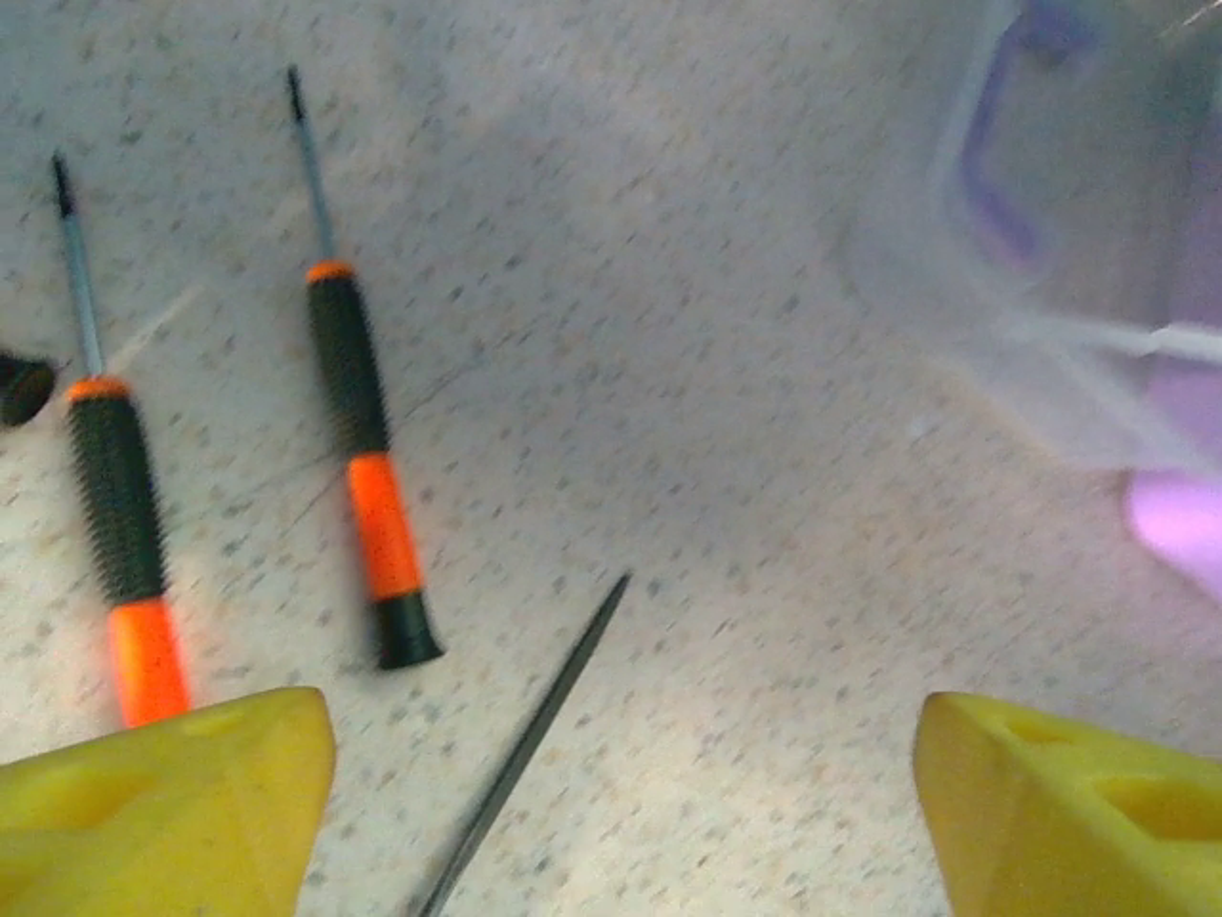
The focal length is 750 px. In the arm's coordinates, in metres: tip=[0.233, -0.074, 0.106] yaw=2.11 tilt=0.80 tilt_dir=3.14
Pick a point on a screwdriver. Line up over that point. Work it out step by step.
Screwdriver: at (104, 421)
Where the gripper would land: (434, 668)
Error right in the picture ≈ -0.071 m
Error up in the picture ≈ 0.051 m
Picture right, in the arm's axes = (cos(yaw), sin(yaw)) = (cos(2.11), sin(2.11)) = (-0.513, 0.858)
Picture up, in the arm's axes = (-sin(yaw), cos(yaw)) = (-0.858, -0.513)
Move = error right × picture right + error up × picture up = -0.071 × (-0.513, 0.858) + 0.051 × (-0.858, -0.513) = (-0.007, -0.087) m
New position = tip + move = (0.233, -0.074) + (-0.007, -0.087) = (0.226, -0.161) m
Distance to move = √((-0.007)² + (-0.087)²) = 0.087 m
Lined up before moving (within 0.02 m)? 0.087 ≥ 0.02, so no
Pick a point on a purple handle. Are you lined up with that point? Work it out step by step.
Purple handle: at (1045, 29)
Where the gripper would land: (434, 668)
Error right in the picture ≈ 0.253 m
Error up in the picture ≈ 0.263 m
Picture right, in the arm's axes = (cos(yaw), sin(yaw)) = (cos(2.11), sin(2.11)) = (-0.513, 0.858)
Picture up, in the arm's axes = (-sin(yaw), cos(yaw)) = (-0.858, -0.513)
Move = error right × picture right + error up × picture up = 0.253 × (-0.513, 0.858) + 0.263 × (-0.858, -0.513) = (-0.355, 0.082) m
New position = tip + move = (0.233, -0.074) + (-0.355, 0.082) = (-0.122, 0.008) m
Distance to move = √((-0.355)² + 0.082²) = 0.364 m
Lined up (within 0.02 m)? 0.364 ≥ 0.02, so no
